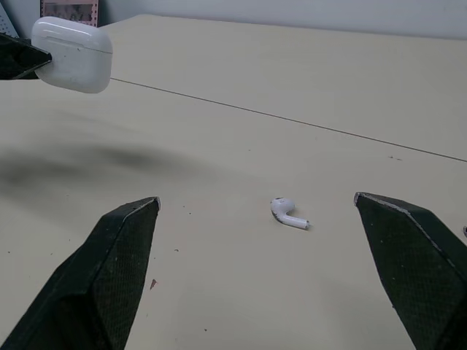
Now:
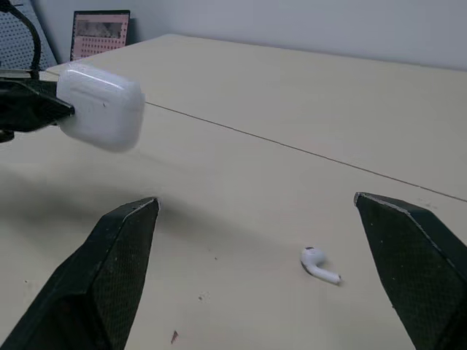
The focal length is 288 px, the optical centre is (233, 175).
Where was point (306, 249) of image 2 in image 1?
[276, 199]
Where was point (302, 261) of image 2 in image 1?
[272, 210]
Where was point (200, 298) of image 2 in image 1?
[175, 250]
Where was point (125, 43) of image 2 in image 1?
[97, 25]
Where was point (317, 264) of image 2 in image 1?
[287, 212]
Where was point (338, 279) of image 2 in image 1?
[307, 224]
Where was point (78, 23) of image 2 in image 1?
[45, 7]
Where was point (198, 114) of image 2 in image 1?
[173, 87]
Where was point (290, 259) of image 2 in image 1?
[261, 210]
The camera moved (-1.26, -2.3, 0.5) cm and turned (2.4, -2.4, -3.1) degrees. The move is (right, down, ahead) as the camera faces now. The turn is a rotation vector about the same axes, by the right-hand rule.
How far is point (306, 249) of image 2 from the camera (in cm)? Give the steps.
In image 1: (276, 199)
Lens distortion: small
With the camera's turn undone = (276, 199) rotated by (-2.4, 2.4, 3.1) degrees = (287, 214)
Shift in y = 214 - 249 = -35 px
Pixels from centre = 214 - 175 = 39 px
Depth = (focal length * move down - pixels from centre * move ahead) / shift = (288 * (-2.3) - 39 * 0.5) / (-35) = (-662.4 - 19.5) / (-35) = -681.9 / (-35) = 19.5 cm
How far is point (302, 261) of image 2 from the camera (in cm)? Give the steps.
In image 1: (272, 210)
Lens distortion: small
With the camera's turn undone = (272, 210) rotated by (-2.4, 2.4, 3.1) degrees = (282, 225)
Shift in y = 225 - 261 = -36 px
Pixels from centre = 225 - 175 = 50 px
Depth = (focal length * move down - pixels from centre * move ahead) / shift = (288 * (-2.3) - 50 * 0.5) / (-36) = (-662.4 - 25) / (-36) = -687.4 / (-36) = 19.1 cm
